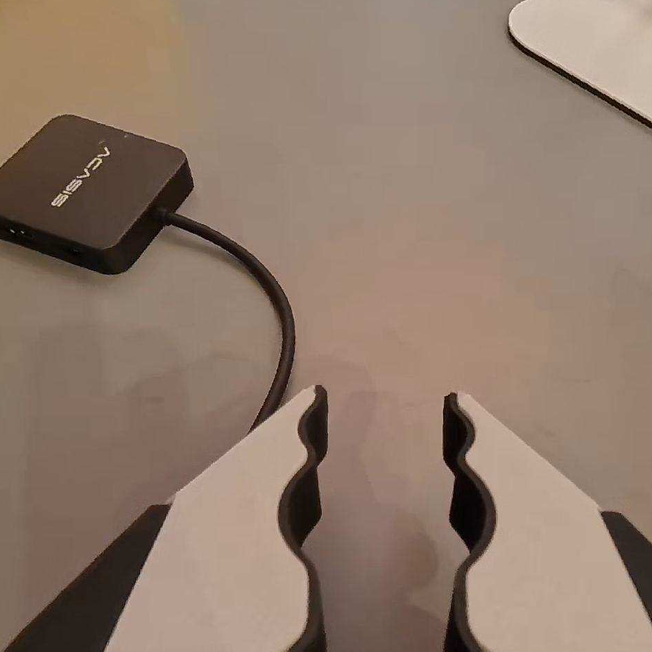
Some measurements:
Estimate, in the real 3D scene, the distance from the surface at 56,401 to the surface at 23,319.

3.9 centimetres

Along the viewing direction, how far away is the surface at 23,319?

21.6 centimetres

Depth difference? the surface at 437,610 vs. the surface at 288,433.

3.3 centimetres

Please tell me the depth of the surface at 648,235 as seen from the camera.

23.8 centimetres

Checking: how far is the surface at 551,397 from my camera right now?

18.9 centimetres

